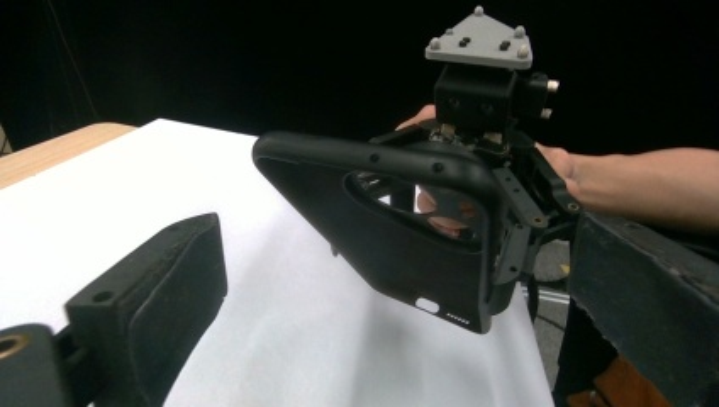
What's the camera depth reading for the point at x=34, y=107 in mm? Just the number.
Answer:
1161
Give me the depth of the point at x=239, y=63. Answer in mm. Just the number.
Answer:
1026
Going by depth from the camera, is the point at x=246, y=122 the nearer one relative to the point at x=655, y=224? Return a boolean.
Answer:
false
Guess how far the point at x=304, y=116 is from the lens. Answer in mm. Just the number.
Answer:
1019
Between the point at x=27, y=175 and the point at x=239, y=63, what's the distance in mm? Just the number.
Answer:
715
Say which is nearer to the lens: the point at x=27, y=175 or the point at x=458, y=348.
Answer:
point at x=458, y=348
